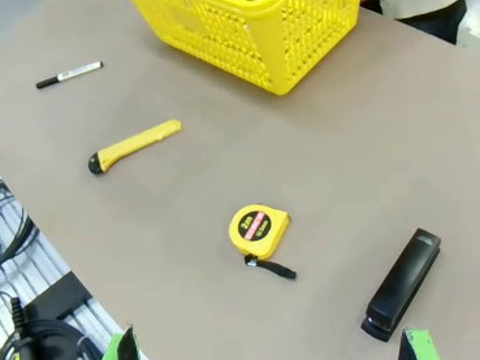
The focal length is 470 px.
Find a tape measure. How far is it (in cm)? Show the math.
Pixel: (256, 228)
Edge pixels: (257, 204), (264, 267)
Span in the image = sqrt((264 - 257)**2 + (267 - 204)**2) = 63 px
Actual span ~ 7.4 cm
Depth = focal length * actual span / span in the image = 470 * 7.4 / 63 = 55.2 cm
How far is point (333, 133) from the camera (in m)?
0.600
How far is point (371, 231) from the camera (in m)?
0.520
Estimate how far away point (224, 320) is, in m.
0.501
